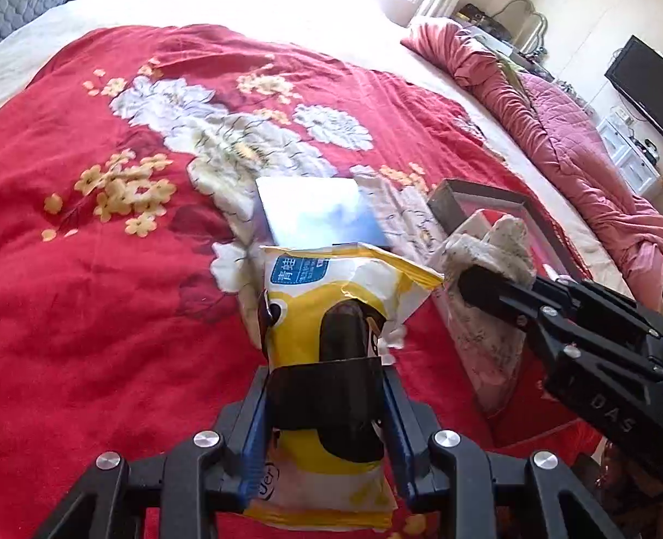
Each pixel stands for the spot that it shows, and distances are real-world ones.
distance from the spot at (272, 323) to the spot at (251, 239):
157mm
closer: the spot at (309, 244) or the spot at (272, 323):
the spot at (272, 323)
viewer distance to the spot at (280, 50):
490mm
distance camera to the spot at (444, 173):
446mm
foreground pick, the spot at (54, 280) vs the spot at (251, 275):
the spot at (54, 280)
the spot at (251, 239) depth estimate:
251mm
